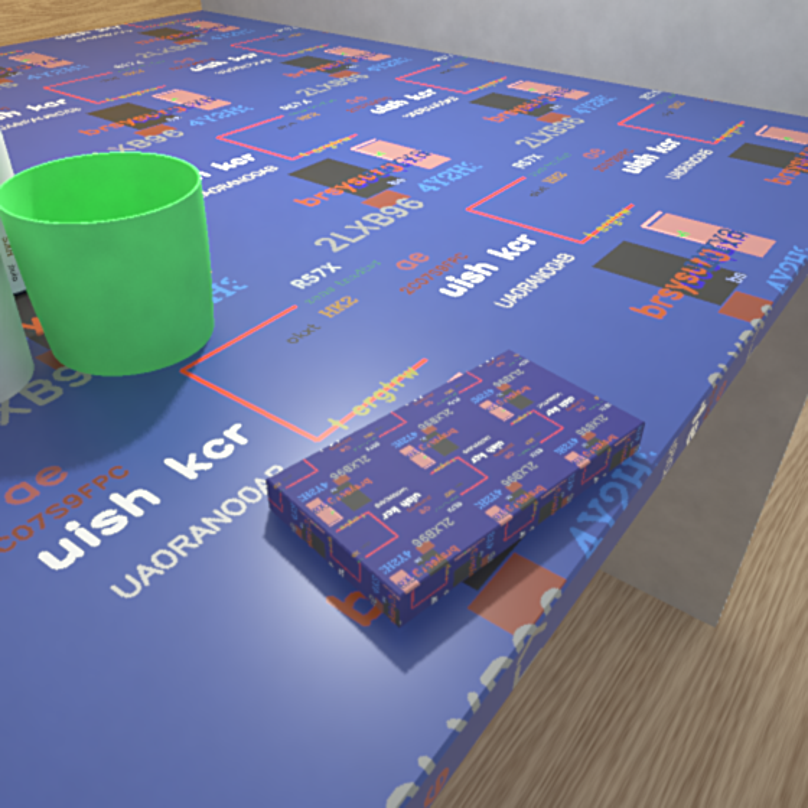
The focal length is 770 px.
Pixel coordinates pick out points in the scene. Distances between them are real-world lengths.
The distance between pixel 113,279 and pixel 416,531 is 22.6 centimeters.
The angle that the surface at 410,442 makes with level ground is 0°.
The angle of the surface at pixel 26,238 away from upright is 1°.
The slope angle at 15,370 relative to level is 89°.
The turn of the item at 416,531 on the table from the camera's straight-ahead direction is 47°.
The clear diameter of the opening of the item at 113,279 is 11.1 centimeters.
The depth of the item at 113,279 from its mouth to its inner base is 9.7 centimeters.
